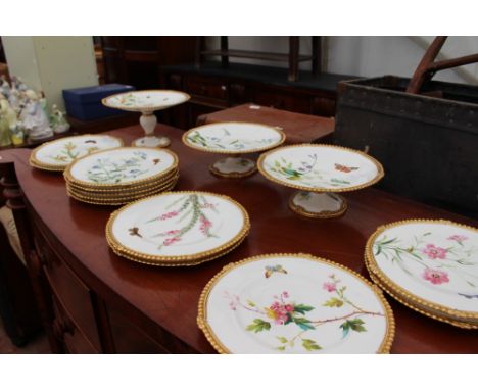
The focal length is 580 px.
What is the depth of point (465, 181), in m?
1.00
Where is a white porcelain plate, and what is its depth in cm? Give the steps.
Pixel: (294, 309)
Edge pixels: (200, 301), (392, 315)
Apparent size = √((392 − 200)² + (315 − 301)²) = 193 px
Actual size ≈ 26.0 cm
Distance = focal length × actual size / apparent size = 580 × 26.0 / 193 = 78.1 cm
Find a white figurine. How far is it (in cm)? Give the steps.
Pixel: (36, 116)
Edge pixels: (30, 90), (40, 139)
Apparent size = √((40 − 30)² + (139 − 90)²) = 50 px
Actual size ≈ 16.4 cm
Distance = focal length × actual size / apparent size = 580 × 16.4 / 50 = 190.2 cm
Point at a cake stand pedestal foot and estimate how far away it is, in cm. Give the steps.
Pixel: (318, 204)
Edge pixels: (289, 202), (346, 206)
Apparent size = √((346 − 289)² + (206 − 202)²) = 57 px
Actual size ≈ 10.1 cm
Distance = focal length × actual size / apparent size = 580 × 10.1 / 57 = 102.8 cm
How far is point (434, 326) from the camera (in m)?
0.78
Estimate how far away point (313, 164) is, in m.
1.06
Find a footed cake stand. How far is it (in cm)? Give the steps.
Pixel: (320, 176)
Edge pixels: (260, 172), (381, 178)
Apparent size = √((381 − 260)² + (178 − 172)²) = 121 px
Actual size ≈ 21.4 cm
Distance = focal length × actual size / apparent size = 580 × 21.4 / 121 = 102.6 cm
